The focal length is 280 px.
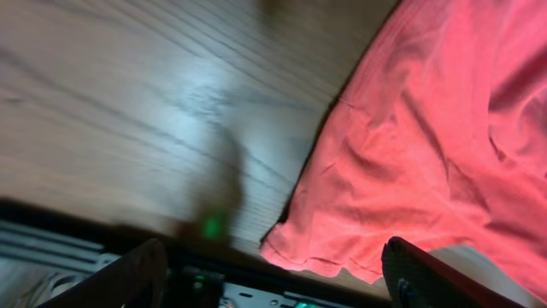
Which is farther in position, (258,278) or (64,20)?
(258,278)

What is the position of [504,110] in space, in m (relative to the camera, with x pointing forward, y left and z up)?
(0.217, -0.181, 0.035)

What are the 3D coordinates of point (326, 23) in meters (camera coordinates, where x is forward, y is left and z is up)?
(0.187, -0.034, 0.089)

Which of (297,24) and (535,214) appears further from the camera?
(535,214)

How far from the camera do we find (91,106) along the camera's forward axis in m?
0.213

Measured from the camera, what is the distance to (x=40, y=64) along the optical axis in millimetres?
195

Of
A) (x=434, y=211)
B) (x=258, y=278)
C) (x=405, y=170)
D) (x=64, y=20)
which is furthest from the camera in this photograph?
(x=258, y=278)

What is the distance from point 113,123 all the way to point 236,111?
10.0cm

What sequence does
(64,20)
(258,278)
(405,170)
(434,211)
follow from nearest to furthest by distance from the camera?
(64,20) < (405,170) < (434,211) < (258,278)

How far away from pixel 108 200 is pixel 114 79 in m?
0.125

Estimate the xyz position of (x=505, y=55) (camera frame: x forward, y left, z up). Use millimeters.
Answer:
(196, -165, 71)

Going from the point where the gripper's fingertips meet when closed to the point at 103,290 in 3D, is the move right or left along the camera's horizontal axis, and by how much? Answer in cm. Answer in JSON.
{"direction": "left", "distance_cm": 3.8}

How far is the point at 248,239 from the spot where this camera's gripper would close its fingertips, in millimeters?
216

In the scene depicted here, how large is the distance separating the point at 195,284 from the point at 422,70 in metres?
0.289

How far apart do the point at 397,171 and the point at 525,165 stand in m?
0.119

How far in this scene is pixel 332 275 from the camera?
0.321m

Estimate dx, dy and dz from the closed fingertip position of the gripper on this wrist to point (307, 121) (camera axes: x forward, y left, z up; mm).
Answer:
(132, -27, 60)

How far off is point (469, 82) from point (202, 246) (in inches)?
11.51

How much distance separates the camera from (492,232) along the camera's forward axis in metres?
0.294

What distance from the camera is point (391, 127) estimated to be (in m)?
0.229

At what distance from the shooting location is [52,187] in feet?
0.832

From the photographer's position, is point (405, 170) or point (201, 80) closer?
point (201, 80)

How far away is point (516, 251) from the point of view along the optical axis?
304 mm

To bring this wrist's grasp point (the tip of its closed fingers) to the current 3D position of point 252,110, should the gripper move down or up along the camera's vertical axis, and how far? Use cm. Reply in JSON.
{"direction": "up", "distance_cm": 6.8}

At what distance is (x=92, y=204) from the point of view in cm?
26.6

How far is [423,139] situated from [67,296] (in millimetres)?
249

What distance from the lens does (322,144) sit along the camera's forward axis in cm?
23.8
